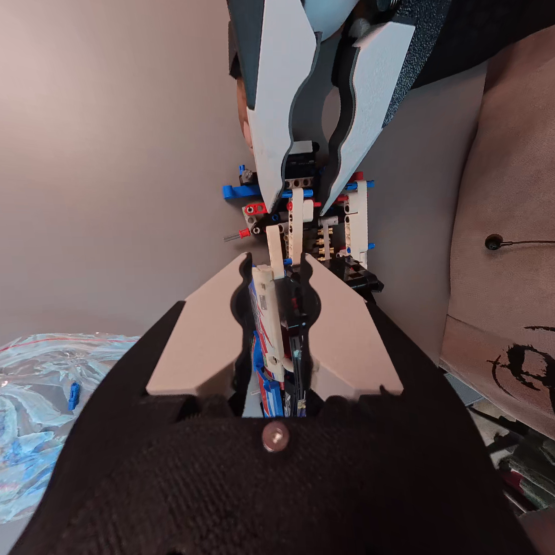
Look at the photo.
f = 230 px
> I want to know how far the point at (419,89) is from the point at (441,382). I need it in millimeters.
272
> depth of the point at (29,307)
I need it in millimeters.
174
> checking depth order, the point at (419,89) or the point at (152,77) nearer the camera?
point at (152,77)
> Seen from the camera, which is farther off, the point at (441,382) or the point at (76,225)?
point at (76,225)
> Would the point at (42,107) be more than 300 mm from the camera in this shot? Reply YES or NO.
NO.
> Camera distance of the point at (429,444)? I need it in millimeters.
52
